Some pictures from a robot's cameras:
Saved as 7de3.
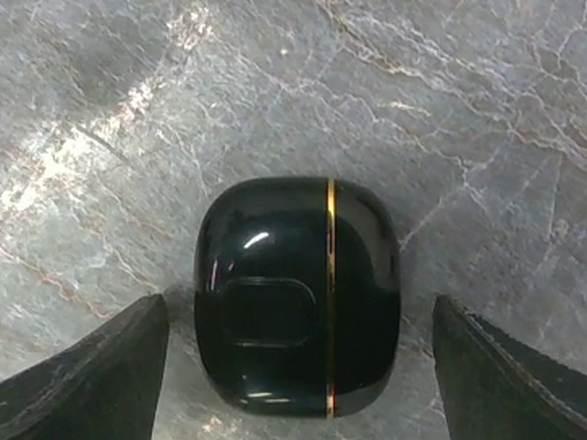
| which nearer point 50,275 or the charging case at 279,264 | the charging case at 279,264 |
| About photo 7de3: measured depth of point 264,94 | 5.8 in |
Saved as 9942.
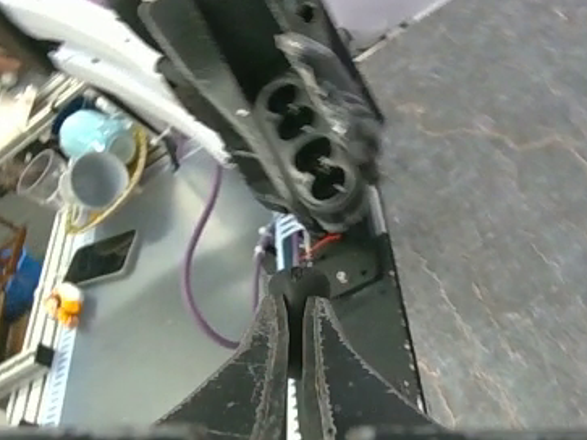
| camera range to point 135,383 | 28.1 in |
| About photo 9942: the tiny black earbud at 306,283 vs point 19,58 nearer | the tiny black earbud at 306,283 |
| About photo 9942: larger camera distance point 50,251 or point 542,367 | point 50,251 |
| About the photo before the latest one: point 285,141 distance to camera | 5.8 in |
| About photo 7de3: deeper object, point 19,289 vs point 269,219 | point 19,289 |
